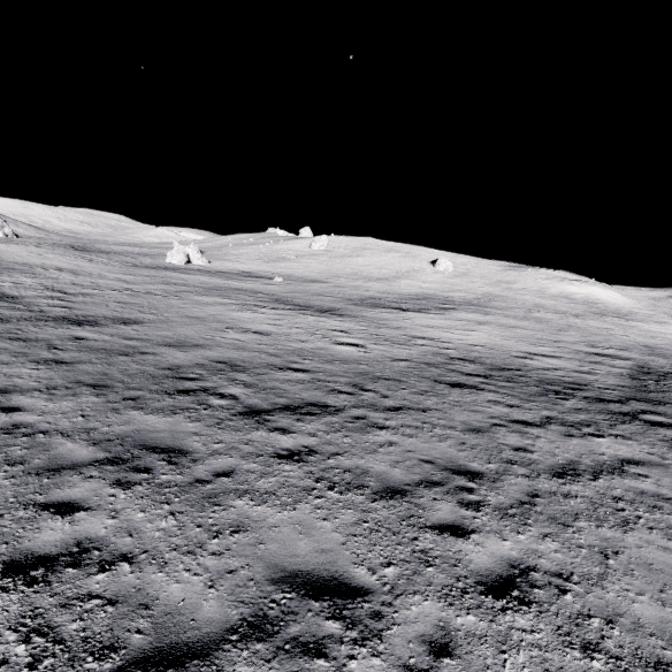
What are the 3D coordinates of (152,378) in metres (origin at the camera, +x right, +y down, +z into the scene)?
(-5.35, 1.22, 10.67)

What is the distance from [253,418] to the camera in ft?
29.2

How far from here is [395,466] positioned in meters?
7.53

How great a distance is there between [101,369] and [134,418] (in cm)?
370

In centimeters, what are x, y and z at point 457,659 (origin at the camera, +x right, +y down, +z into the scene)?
(126, 337, 391)

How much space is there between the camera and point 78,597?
13.2 feet

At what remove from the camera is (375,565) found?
4.99m

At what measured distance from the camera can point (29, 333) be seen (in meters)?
13.6

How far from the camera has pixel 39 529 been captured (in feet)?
15.9

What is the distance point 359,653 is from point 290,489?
9.13 feet

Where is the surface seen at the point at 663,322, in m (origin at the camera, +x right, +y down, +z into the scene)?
(43.02, -1.79, 49.07)

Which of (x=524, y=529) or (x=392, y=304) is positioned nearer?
(x=524, y=529)

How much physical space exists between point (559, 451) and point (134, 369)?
11946 mm

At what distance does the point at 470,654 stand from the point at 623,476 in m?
6.56

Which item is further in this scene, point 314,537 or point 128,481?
point 128,481

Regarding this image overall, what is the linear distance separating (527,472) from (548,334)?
25.5 m

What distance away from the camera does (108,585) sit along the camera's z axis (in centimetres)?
421

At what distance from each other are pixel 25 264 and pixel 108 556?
3834cm

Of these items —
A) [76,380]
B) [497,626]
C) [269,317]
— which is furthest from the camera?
[269,317]

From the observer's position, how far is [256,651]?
372 centimetres

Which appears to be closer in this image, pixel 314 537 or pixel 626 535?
pixel 314 537

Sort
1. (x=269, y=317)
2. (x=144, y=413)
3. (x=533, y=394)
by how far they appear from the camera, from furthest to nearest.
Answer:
(x=269, y=317), (x=533, y=394), (x=144, y=413)

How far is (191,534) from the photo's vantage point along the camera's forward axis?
5101mm
